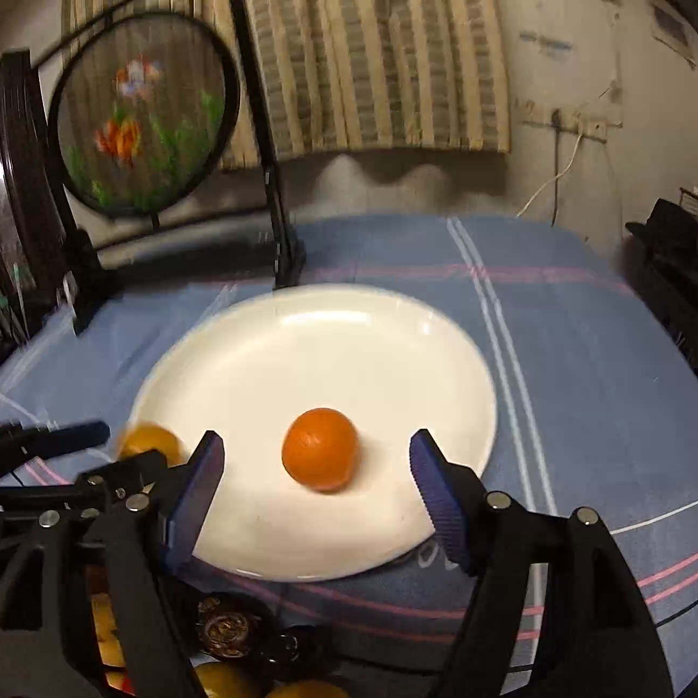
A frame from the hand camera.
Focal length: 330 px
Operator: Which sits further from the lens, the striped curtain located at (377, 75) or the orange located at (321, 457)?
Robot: The striped curtain
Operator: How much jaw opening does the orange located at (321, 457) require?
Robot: 4.6 cm
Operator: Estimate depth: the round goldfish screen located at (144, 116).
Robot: 28.4 cm
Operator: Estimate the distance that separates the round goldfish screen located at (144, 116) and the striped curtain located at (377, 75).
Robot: 63.6 cm
